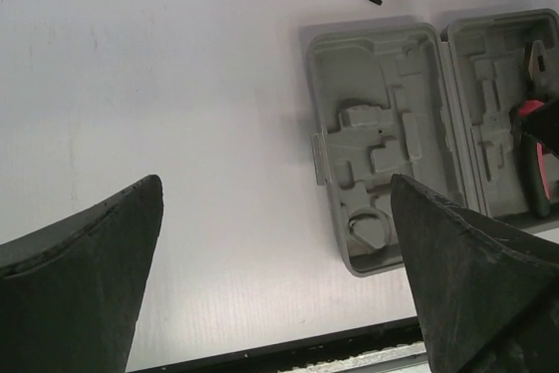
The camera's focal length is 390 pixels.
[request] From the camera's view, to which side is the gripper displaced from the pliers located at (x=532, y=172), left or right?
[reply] left
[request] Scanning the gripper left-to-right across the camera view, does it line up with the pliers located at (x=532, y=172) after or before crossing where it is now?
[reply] after
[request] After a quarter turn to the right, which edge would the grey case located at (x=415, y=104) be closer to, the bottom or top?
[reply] bottom
